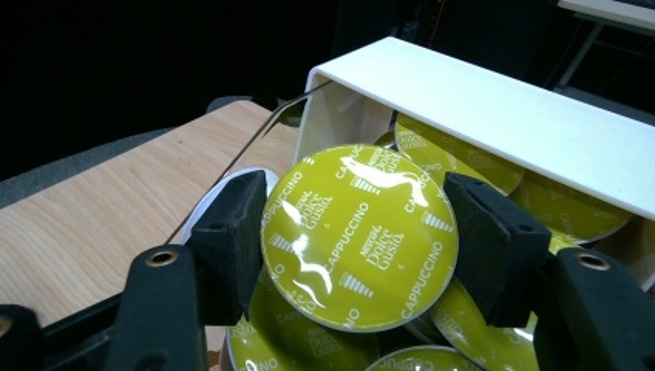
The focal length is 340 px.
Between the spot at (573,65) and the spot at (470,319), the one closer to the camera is the spot at (470,319).
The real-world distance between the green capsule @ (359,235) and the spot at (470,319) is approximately 3 cm.
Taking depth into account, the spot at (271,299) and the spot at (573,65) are 170 cm apart.
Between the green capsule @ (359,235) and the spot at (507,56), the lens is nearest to the green capsule @ (359,235).
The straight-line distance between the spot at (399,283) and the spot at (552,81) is 189 cm.
